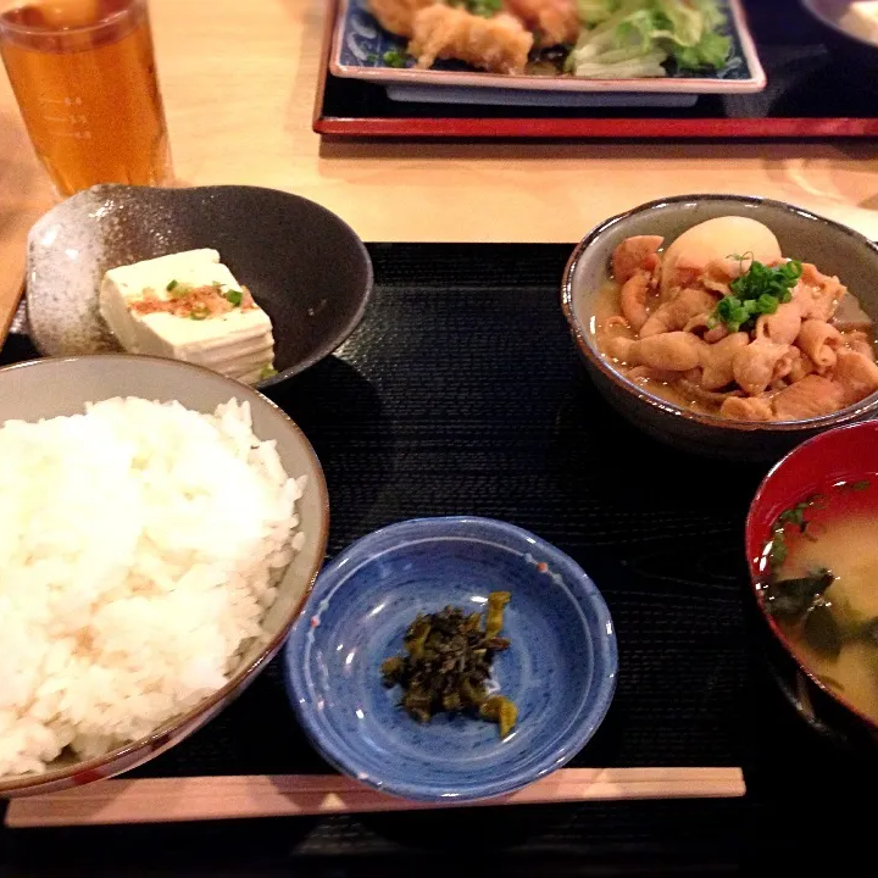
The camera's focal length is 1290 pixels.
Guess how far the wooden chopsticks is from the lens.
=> ~35.8 cm
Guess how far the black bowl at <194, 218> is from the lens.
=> ~49.9 cm
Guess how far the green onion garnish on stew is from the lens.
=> ~44.6 cm
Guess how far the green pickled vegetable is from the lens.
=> ~38.0 cm
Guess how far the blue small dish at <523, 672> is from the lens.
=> ~39.0 cm
